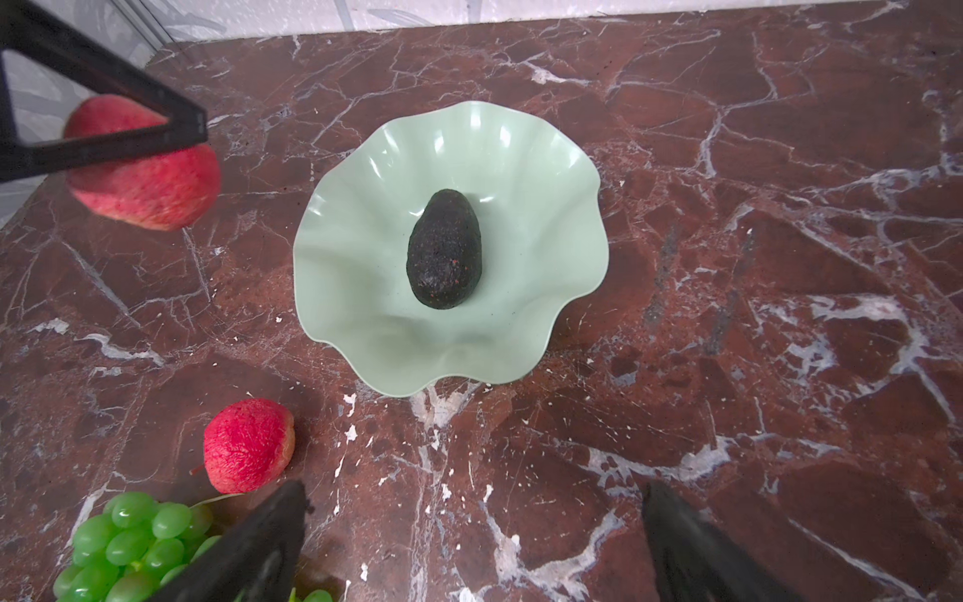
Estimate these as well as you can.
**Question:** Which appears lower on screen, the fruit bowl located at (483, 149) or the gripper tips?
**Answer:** The gripper tips are lower in the camera image.

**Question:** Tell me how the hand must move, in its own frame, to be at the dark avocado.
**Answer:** The dark avocado is 1.6 centimeters to the left, 0.2 centimeters up and 16.0 centimeters forward.

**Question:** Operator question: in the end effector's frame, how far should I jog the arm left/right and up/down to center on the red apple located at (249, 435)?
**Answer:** In the tool frame, pointing the fingers straight at the red apple located at (249, 435) calls for a shift of 13.8 centimeters to the left and 8.1 centimeters down.

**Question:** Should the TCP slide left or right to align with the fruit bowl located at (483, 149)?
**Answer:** Right, as far as I can tell.

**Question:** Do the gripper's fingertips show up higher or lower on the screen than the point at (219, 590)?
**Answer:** The gripper's fingertips are higher in the photo.

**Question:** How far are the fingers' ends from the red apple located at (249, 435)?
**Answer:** That's about 18.7 centimeters.

